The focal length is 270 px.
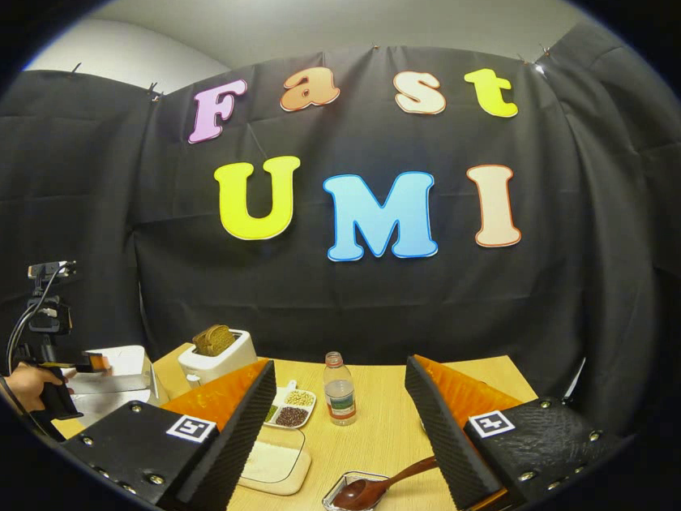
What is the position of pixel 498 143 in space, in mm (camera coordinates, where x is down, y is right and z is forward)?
(-435, 549, 703)

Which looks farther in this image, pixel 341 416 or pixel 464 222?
pixel 464 222

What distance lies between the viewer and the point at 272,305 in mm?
842

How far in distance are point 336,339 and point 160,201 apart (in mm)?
901

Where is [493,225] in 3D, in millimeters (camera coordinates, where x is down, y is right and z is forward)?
(-107, 479, 714)

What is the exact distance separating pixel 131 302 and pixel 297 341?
750 mm

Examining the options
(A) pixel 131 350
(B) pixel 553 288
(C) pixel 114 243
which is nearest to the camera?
(A) pixel 131 350

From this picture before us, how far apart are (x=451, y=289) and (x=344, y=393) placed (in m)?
0.490

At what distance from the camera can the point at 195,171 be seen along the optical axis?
0.832m

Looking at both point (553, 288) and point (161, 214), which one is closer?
point (553, 288)

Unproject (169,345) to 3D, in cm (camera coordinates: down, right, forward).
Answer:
(45.3, -75.2, 90.1)

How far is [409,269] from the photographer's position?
30.23 inches

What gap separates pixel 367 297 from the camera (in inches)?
31.18

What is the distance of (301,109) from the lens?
80.4cm

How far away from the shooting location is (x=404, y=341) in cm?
77.7

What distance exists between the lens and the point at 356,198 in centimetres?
78.6

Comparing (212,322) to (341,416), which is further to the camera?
(212,322)

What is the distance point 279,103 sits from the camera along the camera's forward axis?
810 mm

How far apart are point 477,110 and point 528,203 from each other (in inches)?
16.52

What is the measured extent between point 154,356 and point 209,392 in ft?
4.097

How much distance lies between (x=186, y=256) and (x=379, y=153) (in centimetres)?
80.6

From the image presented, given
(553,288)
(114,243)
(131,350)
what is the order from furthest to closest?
(114,243) > (553,288) > (131,350)

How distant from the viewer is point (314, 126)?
800mm
